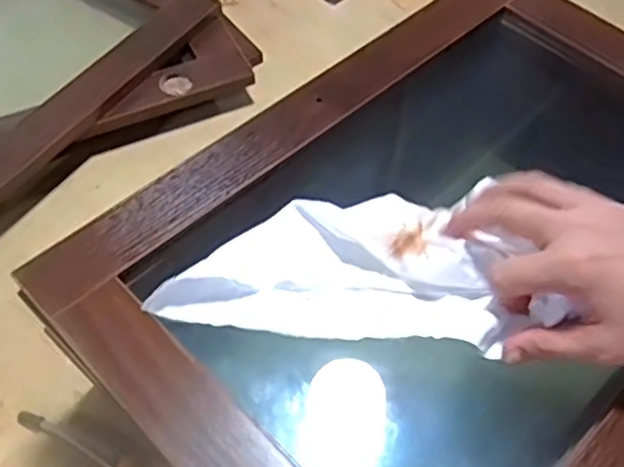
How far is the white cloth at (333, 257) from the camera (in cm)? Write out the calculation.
Edges: (167, 280), (565, 320)
Actual size: about 23.9 cm
Size in the image = sqrt((565 - 167)^2 + (320 - 280)^2) = 400 px
Focal length: about 660 px
Distance = focal length * actual size / size in the image = 660 * 23.9 / 400 = 39.4 cm
